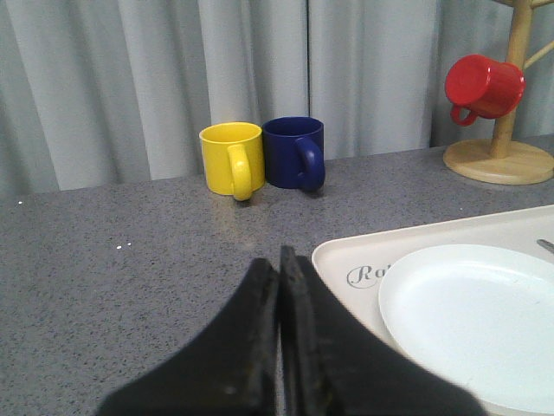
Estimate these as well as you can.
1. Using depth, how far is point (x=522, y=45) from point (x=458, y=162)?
about 171 mm
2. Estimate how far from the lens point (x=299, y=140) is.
about 566 mm
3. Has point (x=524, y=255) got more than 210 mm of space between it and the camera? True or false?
true
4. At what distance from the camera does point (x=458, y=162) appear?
about 625 mm
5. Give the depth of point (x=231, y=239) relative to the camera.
about 500 mm
